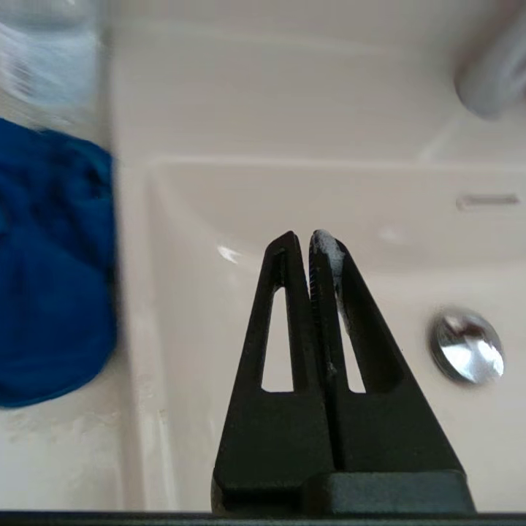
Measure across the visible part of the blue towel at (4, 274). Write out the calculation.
Physical span ≈ 15.3 cm
Edges: (4, 120), (4, 406)
Apparent span = 406 - 120 = 286 px
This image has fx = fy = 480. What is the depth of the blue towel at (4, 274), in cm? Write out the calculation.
Depth = focal length * physical span / apparent span = 480 * 15.3 / 286 = 25.7 cm
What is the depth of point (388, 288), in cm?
43.7
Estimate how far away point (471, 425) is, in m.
0.41
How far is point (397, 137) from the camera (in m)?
0.37
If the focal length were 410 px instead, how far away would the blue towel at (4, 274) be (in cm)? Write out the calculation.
Depth = focal length * physical span / apparent span = 410 * 15.3 / 286 = 21.9 cm
